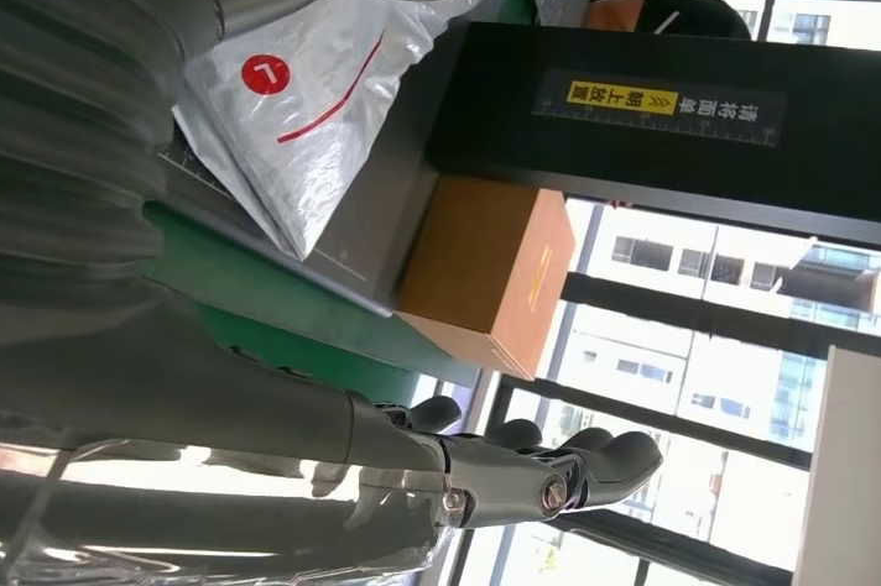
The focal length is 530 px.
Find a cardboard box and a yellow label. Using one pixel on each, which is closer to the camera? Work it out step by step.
Cardboard box: pixel (486, 271), depth: about 51.2 cm
Yellow label: pixel (592, 94), depth: about 45.8 cm
Compare the depths: 45.8 < 51.2
Closer to the camera: yellow label
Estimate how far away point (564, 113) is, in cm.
45.9
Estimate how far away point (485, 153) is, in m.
0.469
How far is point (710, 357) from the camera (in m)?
2.294
